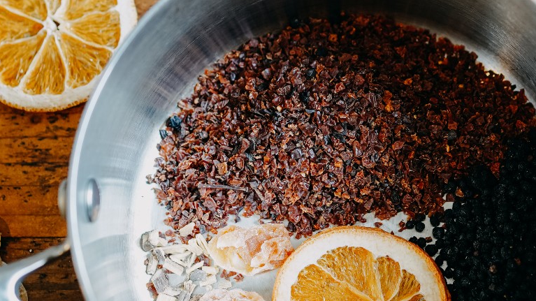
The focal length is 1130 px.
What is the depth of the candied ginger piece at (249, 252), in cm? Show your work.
Endpoints: (208, 252), (291, 247)
Physical span ≈ 3.1 cm
Span in pixels = √((291 - 208)² + (252 - 247)²) = 83 px
Distance from the camera = focal length · physical span / span in pixels = 1130 · 3.1 / 83 = 42.2 cm
